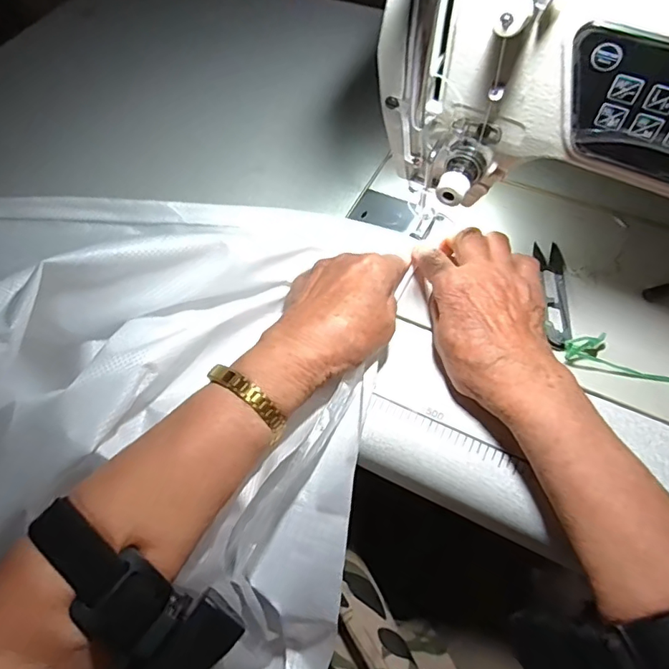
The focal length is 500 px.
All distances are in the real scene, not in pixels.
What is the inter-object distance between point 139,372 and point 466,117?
24.1cm

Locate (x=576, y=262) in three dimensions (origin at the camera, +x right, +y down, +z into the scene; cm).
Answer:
(19.4, -5.8, 40.4)

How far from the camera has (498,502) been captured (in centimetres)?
32.1

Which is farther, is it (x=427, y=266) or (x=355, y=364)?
(x=427, y=266)

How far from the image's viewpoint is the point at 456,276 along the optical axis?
341 millimetres

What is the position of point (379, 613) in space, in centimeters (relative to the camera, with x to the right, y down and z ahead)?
(3.7, 23.0, 41.6)

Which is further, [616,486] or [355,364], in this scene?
[355,364]

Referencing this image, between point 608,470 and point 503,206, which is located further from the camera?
point 503,206

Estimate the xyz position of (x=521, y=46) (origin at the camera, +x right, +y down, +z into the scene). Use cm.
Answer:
(8.9, -13.7, 23.9)

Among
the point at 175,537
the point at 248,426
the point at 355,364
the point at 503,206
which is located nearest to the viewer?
the point at 175,537

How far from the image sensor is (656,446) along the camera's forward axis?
32.6 centimetres

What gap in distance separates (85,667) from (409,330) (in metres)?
0.27

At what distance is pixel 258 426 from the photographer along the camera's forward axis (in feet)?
0.90

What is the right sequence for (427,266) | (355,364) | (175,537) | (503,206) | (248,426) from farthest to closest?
(503,206)
(427,266)
(355,364)
(248,426)
(175,537)

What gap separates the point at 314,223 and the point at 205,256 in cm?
10.6

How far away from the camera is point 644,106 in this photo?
227mm

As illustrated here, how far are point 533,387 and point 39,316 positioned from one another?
1.024 feet

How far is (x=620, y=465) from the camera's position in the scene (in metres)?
0.27

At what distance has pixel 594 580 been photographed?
255 millimetres

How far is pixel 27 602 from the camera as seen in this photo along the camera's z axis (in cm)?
21.0

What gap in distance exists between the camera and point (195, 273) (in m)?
0.34

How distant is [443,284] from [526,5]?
0.555 ft

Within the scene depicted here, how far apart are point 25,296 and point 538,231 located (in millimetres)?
379
